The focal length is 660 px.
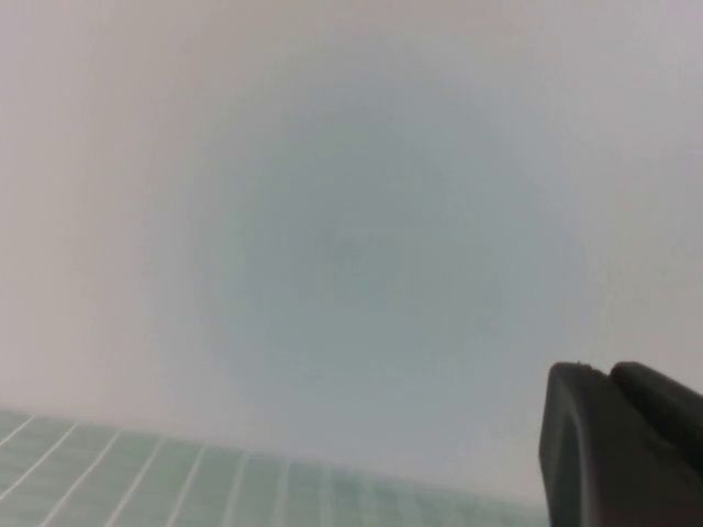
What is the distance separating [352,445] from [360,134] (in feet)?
1.168

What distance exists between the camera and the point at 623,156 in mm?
699

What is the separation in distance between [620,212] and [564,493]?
0.674 meters

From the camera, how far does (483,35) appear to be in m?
0.656

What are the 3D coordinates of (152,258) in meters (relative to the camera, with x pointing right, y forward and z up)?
(-0.209, 0.710, 0.015)

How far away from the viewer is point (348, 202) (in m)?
0.704

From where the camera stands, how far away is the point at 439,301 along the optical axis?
74.0cm

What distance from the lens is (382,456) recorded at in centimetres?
78.0

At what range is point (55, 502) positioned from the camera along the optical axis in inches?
23.37

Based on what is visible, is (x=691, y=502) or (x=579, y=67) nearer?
(x=691, y=502)

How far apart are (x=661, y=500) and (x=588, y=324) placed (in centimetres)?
71.7

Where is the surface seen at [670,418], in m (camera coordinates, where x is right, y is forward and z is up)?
(0.044, 0.091, -0.020)

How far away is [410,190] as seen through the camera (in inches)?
27.71

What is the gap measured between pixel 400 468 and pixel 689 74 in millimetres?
528

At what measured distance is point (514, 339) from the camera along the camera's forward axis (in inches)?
29.69

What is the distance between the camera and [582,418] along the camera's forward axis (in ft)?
0.301

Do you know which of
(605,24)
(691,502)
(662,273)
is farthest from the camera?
(662,273)

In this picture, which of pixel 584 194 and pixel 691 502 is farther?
pixel 584 194

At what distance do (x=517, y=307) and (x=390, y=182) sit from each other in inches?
7.98

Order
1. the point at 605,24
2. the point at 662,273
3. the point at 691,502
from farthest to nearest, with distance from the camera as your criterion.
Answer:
the point at 662,273
the point at 605,24
the point at 691,502

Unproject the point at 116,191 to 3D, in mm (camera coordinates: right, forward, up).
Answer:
(-237, 687, 83)

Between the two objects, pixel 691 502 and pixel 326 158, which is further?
pixel 326 158

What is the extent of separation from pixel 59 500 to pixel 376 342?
34.9cm
